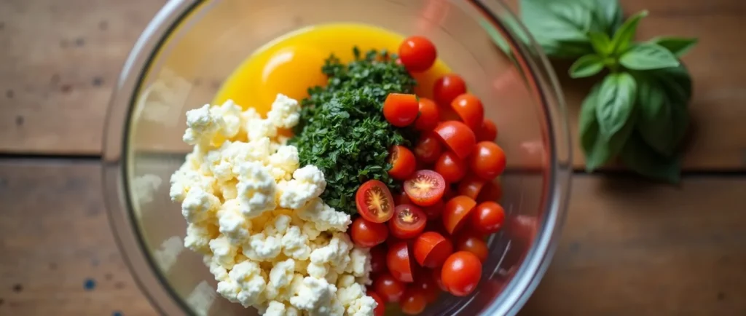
Operator: State how much farther from the camera the basil leaf located at (594, 138) is than the cherry tomato located at (374, 201).
Robot: 7.4 cm
Operator: How much distance separates the camera from point (213, 83)?
Robot: 52.5 cm
Operator: What's the depth of point (551, 203) in this frame?
Robot: 47.7 cm
Operator: I need the actual distance from the basil leaf located at (594, 138) to point (301, 3), not the on-screen one.
Robot: 20.2 cm
Operator: From where this photo was taken, how far away is point (709, 53)?
Robot: 54.4 cm
Operator: What's the depth of point (301, 3) in this frame?
Robot: 52.6 cm
